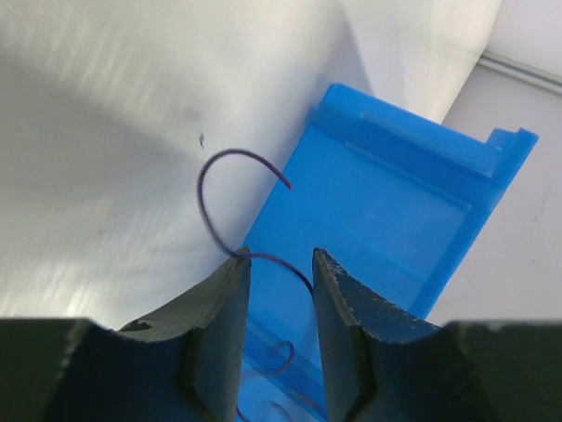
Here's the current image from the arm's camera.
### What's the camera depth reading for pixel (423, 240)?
7.4 inches.

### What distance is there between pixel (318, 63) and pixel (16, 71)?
5.8 inches.

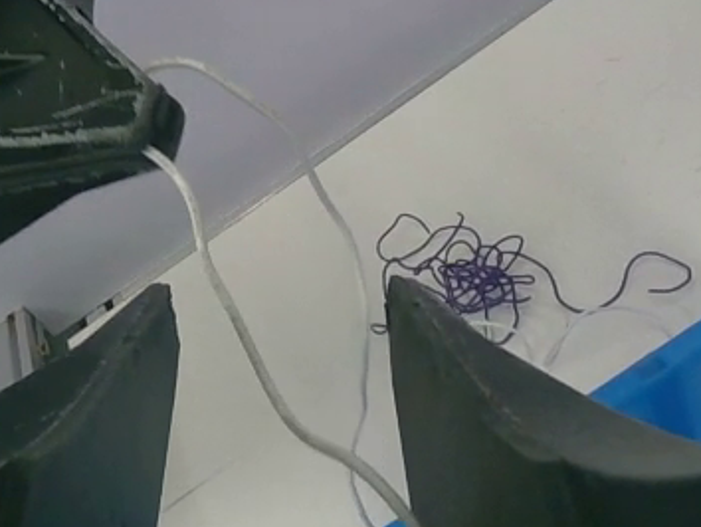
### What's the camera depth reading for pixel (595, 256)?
19.5 inches.

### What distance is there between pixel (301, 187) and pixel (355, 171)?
2.0 inches.

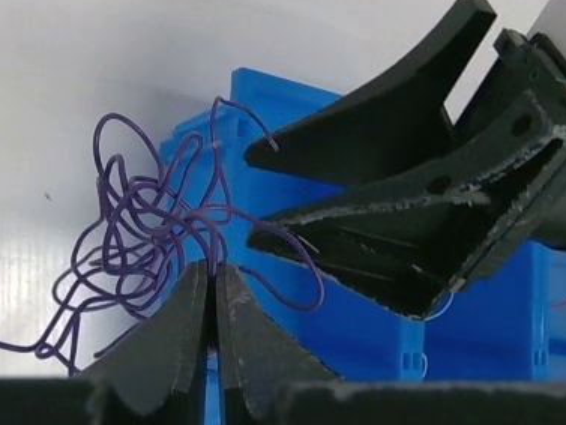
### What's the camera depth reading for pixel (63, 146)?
15.3 inches.

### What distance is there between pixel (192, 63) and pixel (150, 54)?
1.4 inches.

